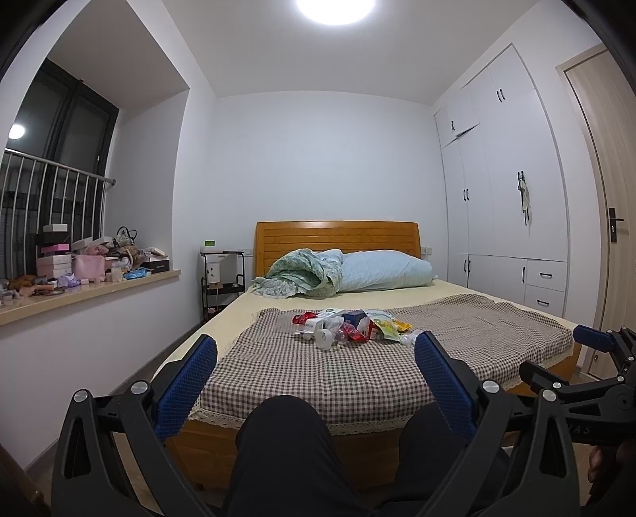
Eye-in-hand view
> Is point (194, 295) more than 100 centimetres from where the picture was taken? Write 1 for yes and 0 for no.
1
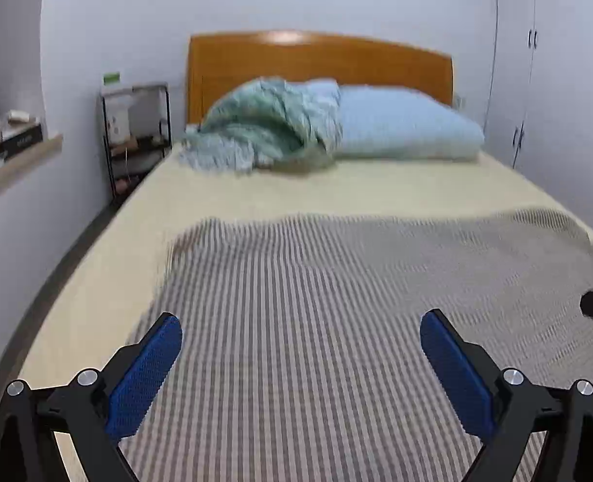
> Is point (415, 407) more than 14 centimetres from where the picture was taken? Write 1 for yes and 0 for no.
1
